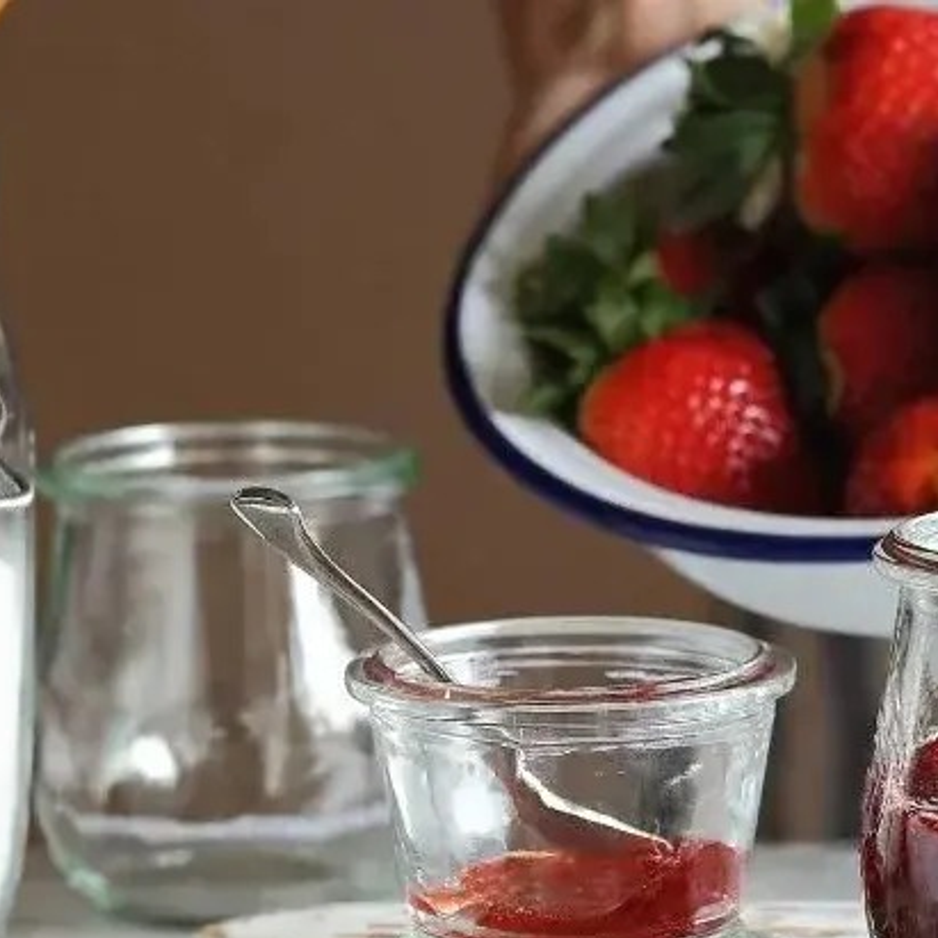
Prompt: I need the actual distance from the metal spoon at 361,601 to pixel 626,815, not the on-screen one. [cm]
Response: roughly 6.4 cm

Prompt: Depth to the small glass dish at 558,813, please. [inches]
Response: roughly 33.5 in

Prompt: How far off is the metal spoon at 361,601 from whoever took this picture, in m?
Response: roughly 0.859 m

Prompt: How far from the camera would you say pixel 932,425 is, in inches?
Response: roughly 37.2 in

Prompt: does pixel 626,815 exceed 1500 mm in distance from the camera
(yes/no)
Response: no

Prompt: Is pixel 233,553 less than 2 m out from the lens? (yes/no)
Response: yes

